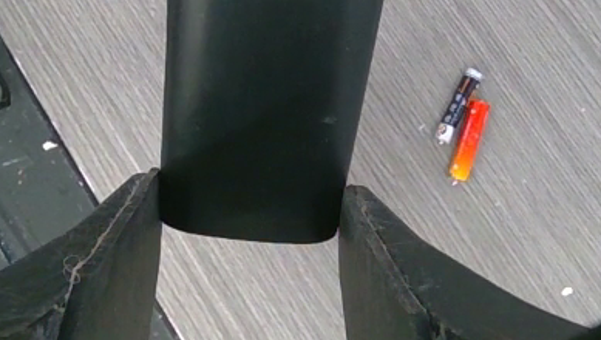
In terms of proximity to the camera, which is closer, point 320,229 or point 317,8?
point 317,8

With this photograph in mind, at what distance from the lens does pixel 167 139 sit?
13.6 cm

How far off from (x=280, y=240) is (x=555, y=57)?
0.890 ft

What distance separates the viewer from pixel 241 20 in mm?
119

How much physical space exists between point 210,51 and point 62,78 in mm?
283

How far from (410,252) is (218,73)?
0.049 meters

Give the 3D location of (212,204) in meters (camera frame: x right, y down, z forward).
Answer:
(-0.018, 0.007, 0.138)

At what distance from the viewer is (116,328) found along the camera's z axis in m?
0.101

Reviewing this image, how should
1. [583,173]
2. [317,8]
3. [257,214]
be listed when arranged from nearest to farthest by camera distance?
1. [317,8]
2. [257,214]
3. [583,173]

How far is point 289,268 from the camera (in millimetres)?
370

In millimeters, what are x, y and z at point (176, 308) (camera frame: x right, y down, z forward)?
(-69, 76, 373)

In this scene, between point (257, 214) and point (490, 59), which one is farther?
point (490, 59)

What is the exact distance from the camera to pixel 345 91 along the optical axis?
12.8cm

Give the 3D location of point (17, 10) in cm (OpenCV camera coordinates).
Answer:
(-16.6, -9.4, 37.7)

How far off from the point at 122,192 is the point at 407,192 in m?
0.252

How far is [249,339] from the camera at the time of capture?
1.219ft

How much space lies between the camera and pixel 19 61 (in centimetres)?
37.7

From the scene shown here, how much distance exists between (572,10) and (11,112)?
31.8 cm

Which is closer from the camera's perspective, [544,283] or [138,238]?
[138,238]

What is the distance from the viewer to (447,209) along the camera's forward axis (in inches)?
14.41

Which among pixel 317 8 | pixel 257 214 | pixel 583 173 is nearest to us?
pixel 317 8

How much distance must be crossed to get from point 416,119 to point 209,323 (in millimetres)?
159

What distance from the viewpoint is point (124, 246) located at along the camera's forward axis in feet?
0.349
